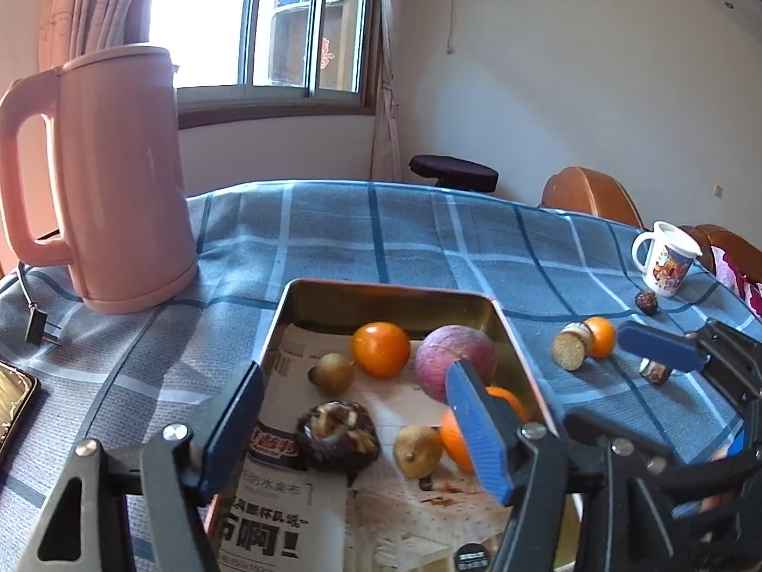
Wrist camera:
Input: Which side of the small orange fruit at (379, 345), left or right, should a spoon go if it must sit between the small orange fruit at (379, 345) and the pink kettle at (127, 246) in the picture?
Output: Left.
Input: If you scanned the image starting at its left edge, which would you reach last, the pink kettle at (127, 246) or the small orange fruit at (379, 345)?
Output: The small orange fruit.
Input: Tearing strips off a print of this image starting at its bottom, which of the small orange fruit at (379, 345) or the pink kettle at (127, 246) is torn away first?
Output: The small orange fruit.
